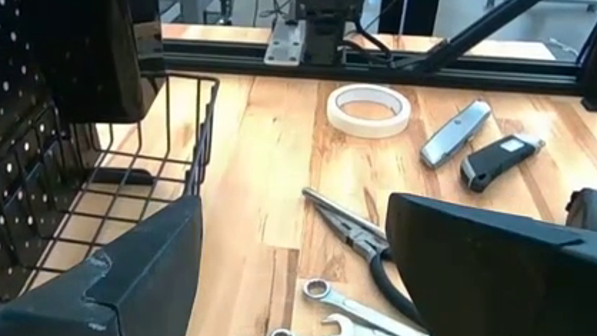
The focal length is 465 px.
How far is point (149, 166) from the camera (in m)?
0.499
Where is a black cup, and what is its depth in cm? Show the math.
Position in the image: (75, 6)
Edge pixels: (25, 22), (159, 14)
Size in the image = √((159 − 25)² + (22 − 14)²) = 134 px
Actual size ≈ 8.7 cm
Depth = focal length × actual size / size in the image = 465 × 8.7 / 134 = 30.2 cm
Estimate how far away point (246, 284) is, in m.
0.377
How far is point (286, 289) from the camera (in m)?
0.373
